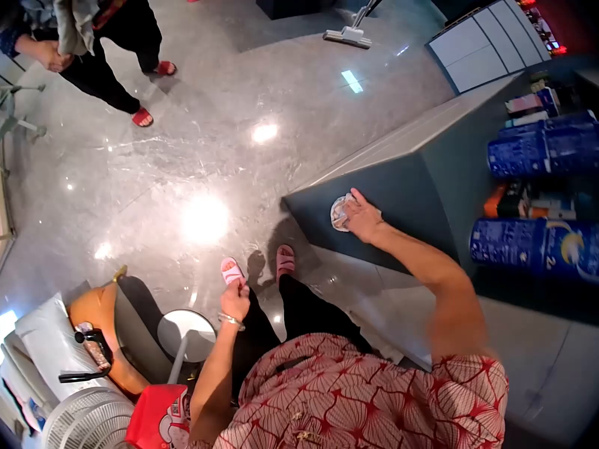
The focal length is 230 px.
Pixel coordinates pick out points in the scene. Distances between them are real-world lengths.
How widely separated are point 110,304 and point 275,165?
3.260 feet

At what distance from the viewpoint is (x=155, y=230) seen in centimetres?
98.6

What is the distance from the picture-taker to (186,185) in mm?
1031

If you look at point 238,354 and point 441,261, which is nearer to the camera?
point 441,261

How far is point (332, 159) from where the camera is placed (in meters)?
1.198

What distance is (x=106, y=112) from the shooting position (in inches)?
33.60

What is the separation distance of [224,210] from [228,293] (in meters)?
0.701

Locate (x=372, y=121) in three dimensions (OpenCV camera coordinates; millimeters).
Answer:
(458, -642, 1291)

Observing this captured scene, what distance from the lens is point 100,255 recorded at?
34.70 inches

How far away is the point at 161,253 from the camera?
3.297 feet

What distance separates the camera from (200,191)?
1061mm

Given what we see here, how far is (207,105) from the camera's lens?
1042 millimetres

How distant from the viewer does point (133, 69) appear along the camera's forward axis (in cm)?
87.1

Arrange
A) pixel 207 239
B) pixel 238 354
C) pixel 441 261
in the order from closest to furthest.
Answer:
pixel 441 261 → pixel 238 354 → pixel 207 239

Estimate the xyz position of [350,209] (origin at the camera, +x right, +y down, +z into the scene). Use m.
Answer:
(0.123, -0.037, 0.549)

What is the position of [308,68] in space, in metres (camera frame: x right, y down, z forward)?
(0.059, -0.922, 1.133)

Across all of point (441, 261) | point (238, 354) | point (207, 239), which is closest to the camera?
point (441, 261)

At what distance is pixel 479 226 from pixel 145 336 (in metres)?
1.116

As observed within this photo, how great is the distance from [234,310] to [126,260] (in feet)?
2.977

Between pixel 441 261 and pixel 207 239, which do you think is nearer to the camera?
pixel 441 261

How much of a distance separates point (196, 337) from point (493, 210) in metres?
1.262

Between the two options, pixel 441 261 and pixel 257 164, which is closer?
pixel 441 261

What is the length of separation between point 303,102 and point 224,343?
121.7cm
